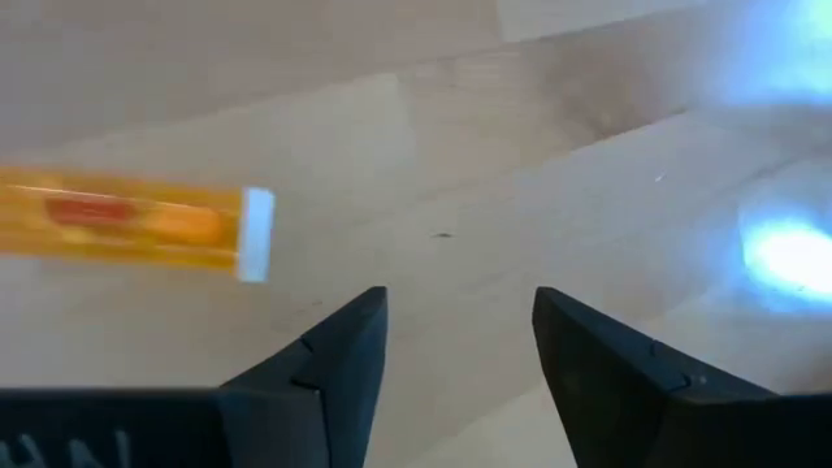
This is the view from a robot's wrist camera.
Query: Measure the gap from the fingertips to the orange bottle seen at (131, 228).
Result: around 3.5 in
